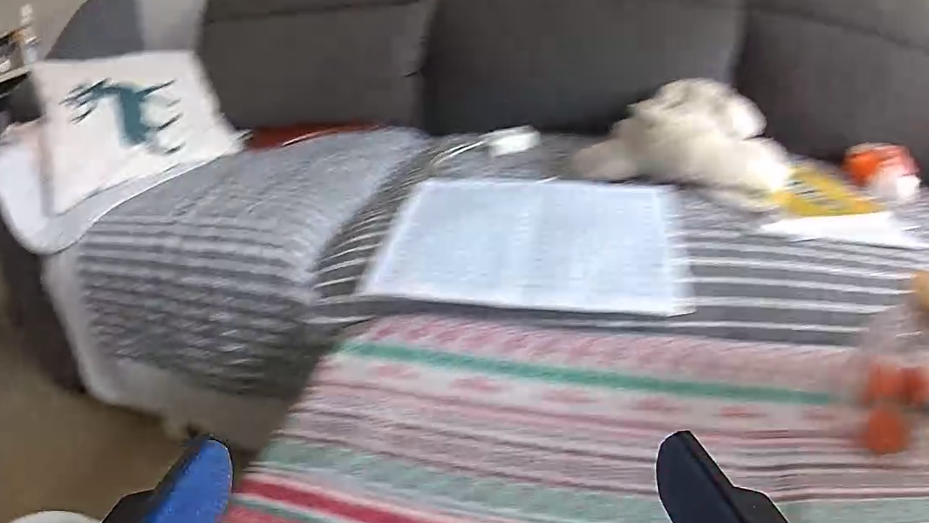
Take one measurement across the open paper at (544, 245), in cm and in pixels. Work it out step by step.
Real size ≈ 29.3 cm
Opposite edges: (388, 236), (684, 253)
Size in pixels = √((684 − 388)² + (253 − 236)²) = 296 px
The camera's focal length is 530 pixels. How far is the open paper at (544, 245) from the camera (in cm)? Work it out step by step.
Distance = focal length × real size / size in pixels = 530 × 29.3 / 296 = 52.5 cm
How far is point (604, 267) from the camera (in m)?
0.461
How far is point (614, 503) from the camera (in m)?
0.302
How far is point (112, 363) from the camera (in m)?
0.700
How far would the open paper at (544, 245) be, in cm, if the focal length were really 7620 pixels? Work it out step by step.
Distance = focal length × real size / size in pixels = 7620 × 29.3 / 296 = 754.3 cm
